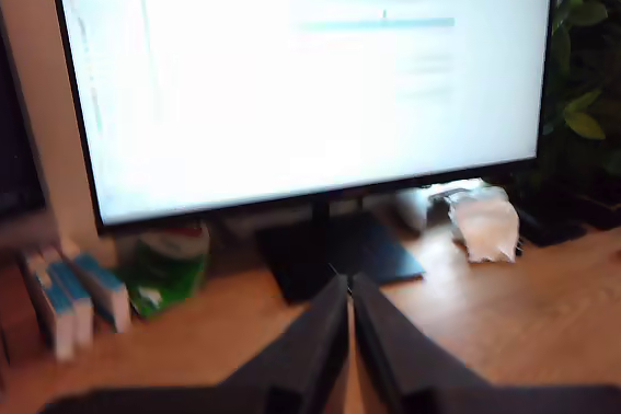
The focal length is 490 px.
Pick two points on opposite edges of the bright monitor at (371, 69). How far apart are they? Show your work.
Real span ≈ 53.1 cm
Opposite edges: (70, 69), (543, 69)
Apparent span = 543 − 70 = 473 px
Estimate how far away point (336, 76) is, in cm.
52.9
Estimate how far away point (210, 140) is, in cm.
50.0
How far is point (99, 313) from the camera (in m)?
0.530
